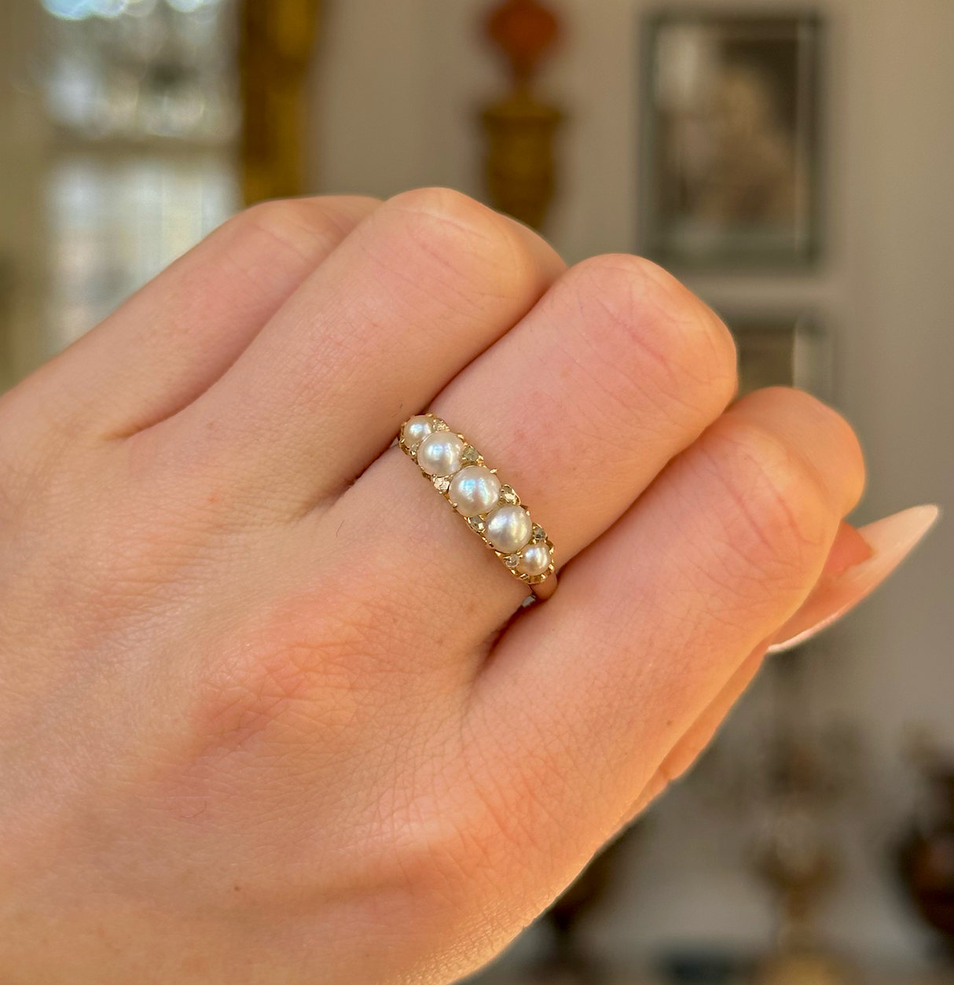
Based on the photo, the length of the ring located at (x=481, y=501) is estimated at 18 mm.
